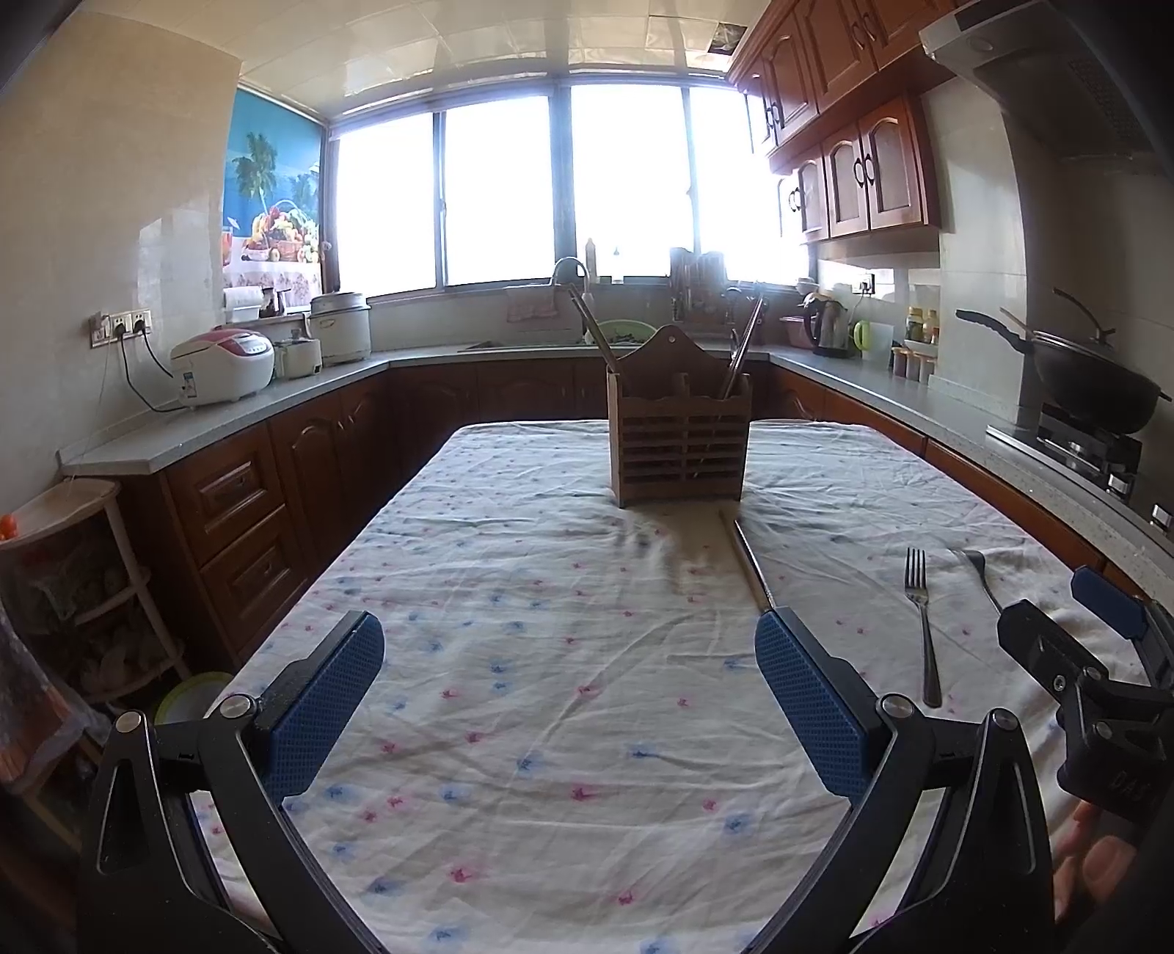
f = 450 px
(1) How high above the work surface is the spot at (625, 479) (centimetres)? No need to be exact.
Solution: 3
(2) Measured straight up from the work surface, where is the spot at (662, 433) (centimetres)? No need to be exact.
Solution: 8
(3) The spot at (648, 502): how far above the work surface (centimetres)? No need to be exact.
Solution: 0
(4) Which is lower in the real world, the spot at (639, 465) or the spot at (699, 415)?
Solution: spot at (639, 465)
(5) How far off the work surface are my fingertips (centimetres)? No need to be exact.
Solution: 12
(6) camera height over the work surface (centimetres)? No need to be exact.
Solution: 20
